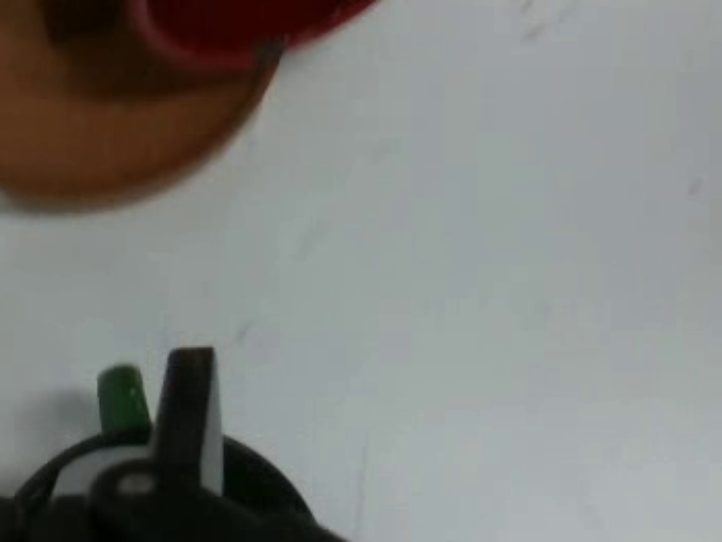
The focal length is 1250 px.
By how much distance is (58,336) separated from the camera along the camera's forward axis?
40.6 centimetres

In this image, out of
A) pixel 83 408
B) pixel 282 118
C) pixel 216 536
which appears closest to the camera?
pixel 216 536

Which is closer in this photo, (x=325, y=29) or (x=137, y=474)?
(x=137, y=474)

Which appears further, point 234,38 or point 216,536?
point 234,38

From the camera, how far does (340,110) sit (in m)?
0.443

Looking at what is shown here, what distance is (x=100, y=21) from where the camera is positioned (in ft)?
1.340

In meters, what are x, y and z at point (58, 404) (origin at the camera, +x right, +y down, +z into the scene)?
(-0.097, 0.043, 0.399)

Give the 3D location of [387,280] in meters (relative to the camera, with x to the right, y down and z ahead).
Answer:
(0.009, 0.003, 0.428)

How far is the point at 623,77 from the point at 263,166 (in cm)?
13.7

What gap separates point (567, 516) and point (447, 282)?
0.281 ft

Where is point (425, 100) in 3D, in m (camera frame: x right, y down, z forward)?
(0.023, -0.061, 0.449)

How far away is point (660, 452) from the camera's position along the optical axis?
42.6cm

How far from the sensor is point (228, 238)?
42.4cm

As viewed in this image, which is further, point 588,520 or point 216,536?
point 588,520

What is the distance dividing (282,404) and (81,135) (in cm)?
11.2

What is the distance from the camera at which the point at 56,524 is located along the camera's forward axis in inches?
5.41

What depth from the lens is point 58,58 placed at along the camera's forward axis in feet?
1.372

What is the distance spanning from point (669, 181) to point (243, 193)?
0.152 metres

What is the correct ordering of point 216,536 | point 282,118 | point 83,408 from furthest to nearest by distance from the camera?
1. point 282,118
2. point 83,408
3. point 216,536

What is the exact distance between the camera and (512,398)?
423 millimetres

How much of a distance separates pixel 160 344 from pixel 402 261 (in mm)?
87

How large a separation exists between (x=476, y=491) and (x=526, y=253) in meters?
0.084

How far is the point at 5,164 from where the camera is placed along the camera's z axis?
0.404 meters
